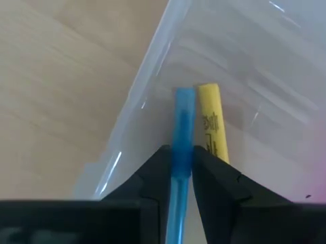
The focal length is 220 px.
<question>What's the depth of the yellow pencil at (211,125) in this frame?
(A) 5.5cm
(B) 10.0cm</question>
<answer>B</answer>
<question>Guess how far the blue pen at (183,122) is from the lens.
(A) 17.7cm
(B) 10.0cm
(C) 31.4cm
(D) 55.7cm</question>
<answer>B</answer>
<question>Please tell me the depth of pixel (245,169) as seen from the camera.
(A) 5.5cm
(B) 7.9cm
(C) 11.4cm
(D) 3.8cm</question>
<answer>C</answer>
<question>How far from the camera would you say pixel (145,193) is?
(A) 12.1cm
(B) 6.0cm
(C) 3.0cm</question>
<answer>B</answer>
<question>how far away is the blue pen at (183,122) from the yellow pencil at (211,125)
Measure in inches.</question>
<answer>0.5in.</answer>
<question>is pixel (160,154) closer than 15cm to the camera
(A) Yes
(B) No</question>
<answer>A</answer>
